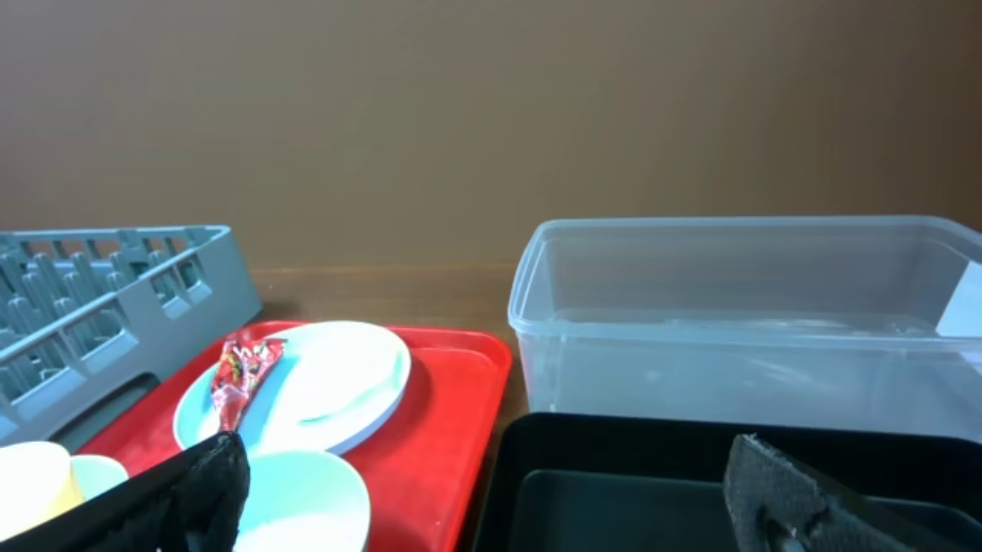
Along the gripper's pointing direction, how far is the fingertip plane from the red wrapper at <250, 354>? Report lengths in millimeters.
300 mm in the pointing direction.
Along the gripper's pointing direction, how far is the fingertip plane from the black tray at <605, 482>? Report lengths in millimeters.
158 mm in the pointing direction.
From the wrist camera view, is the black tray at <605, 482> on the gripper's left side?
no
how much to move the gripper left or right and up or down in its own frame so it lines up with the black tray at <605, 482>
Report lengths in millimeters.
Aligning the claw with the black tray at <605, 482> in the tool frame takes 74 mm right and 177 mm down.
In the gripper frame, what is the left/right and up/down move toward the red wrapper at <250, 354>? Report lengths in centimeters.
It's 21.3 cm left and 17.8 cm down in the gripper's frame.
